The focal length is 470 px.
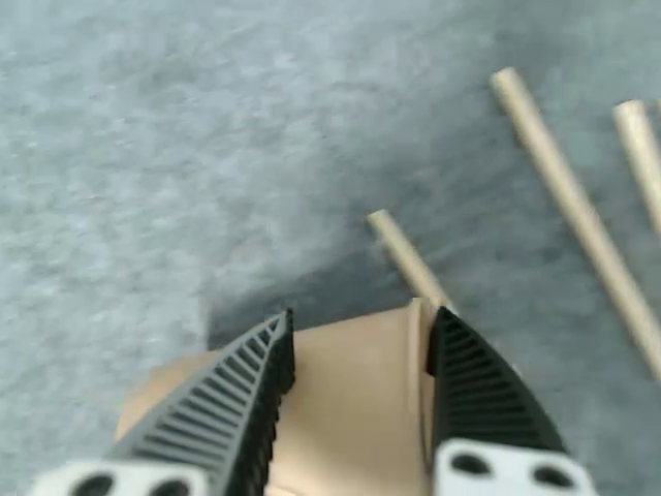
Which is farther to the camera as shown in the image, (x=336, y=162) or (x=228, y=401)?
(x=336, y=162)

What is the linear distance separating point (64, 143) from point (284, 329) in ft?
0.397

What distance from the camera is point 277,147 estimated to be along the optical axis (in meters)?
0.171

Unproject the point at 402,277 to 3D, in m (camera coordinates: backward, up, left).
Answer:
(-0.169, -0.011, -0.026)

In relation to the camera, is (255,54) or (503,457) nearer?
(503,457)

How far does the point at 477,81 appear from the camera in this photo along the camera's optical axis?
16.5 centimetres

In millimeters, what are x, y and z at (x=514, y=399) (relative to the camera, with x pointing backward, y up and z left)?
(-91, -29, -36)

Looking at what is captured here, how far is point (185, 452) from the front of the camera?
0.081m

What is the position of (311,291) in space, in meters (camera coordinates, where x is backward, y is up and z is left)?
(-0.171, -0.016, 0.007)

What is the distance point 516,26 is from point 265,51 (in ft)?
0.292

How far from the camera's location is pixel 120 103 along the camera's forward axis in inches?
6.86

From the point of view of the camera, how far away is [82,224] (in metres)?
0.177

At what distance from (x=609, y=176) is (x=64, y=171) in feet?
0.649

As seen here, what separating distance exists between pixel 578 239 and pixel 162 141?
0.154 m

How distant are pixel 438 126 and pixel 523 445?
0.116 meters

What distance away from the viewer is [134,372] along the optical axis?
17.7 cm

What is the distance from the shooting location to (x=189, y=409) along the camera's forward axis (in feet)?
0.296

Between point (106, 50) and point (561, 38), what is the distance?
164mm

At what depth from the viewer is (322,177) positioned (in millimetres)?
170

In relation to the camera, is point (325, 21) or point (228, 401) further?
point (325, 21)

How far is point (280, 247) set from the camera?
0.172m
